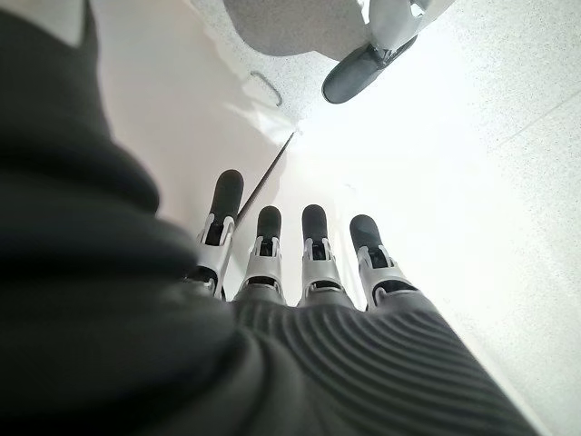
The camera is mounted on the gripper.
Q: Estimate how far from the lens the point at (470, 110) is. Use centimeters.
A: Maybe 50.6 cm.
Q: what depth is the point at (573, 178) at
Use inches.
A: The camera is 20.3 in from the point at (573, 178).
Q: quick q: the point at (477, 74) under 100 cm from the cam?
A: yes
